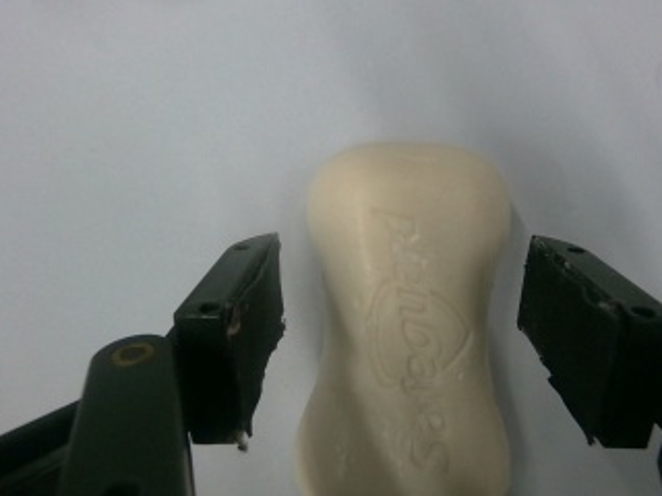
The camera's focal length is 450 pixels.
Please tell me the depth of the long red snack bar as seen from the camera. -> not found
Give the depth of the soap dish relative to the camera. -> not in the image
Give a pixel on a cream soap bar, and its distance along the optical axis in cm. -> (412, 319), 10.0 centimeters
